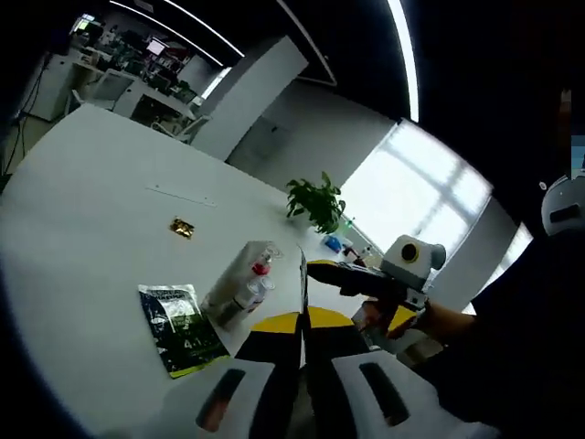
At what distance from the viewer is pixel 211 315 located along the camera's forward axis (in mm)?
300

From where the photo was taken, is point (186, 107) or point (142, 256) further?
point (186, 107)

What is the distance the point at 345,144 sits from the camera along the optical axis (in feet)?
8.98

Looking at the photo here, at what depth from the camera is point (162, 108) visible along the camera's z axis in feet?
7.63

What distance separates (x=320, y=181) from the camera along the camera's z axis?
2.82 metres

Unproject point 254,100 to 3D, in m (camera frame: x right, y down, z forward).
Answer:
(-0.662, -1.887, 2.600)

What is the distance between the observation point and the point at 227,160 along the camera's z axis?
3866mm

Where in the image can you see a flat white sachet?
(303, 273)

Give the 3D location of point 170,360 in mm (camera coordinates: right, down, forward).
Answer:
(-179, 201, 175)

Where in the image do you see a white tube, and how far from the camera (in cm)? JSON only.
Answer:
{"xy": [239, 273], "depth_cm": 27.3}

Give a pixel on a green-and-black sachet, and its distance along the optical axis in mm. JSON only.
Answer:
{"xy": [179, 326], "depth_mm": 235}

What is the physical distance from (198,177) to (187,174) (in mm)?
58

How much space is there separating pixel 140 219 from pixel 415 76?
7.618ft

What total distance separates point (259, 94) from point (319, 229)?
8.381 feet

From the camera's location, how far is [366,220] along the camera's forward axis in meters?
2.46

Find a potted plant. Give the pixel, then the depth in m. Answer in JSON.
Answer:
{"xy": [316, 199], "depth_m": 1.073}

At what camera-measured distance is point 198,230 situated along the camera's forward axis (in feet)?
1.60

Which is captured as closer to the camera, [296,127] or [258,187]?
[258,187]

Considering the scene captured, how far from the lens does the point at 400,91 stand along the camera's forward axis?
206.7cm

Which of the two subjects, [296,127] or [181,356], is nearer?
[181,356]

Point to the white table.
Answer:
(73, 201)

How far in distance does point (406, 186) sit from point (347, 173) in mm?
854

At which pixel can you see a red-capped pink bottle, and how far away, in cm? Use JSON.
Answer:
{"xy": [261, 269], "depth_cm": 32.1}
